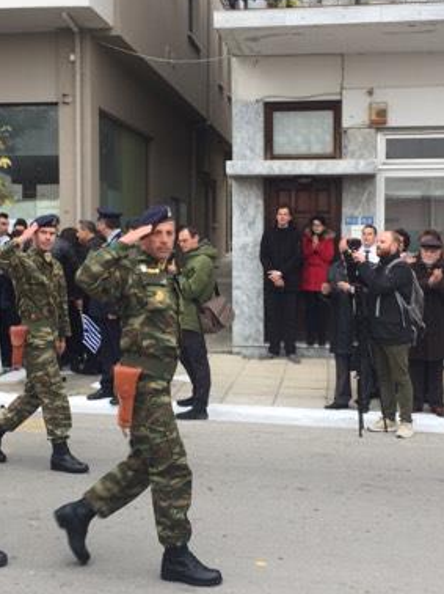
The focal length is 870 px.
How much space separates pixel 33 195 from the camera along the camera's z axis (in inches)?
533

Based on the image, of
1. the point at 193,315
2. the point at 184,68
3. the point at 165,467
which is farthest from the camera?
the point at 184,68

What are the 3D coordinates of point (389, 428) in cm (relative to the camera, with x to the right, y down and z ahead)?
(152, 119, 805)

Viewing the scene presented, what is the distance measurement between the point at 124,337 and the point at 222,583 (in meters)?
1.33

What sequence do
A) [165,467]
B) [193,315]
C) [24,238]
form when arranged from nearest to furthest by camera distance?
[165,467] → [24,238] → [193,315]

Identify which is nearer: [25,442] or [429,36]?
[25,442]

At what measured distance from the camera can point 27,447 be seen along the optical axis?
7.22m

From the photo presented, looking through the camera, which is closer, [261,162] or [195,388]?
[195,388]

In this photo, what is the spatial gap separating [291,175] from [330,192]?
644mm

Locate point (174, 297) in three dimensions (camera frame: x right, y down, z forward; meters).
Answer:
(-0.25, 0.00, 4.68)

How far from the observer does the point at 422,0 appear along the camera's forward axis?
11.1m

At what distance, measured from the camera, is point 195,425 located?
27.1 feet

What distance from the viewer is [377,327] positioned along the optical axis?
7757 millimetres

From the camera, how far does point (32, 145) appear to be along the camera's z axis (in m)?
13.4

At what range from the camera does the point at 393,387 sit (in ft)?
26.3

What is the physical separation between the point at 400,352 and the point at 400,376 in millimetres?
227

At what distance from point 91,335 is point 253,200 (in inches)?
131

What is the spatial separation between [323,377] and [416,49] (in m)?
4.54

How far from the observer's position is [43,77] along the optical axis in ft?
42.3

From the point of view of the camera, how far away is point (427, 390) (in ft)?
28.6

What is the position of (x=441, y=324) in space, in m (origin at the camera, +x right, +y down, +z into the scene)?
(2.08, 0.26, 8.38)

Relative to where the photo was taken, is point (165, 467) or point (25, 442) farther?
point (25, 442)

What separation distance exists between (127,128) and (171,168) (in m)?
4.21
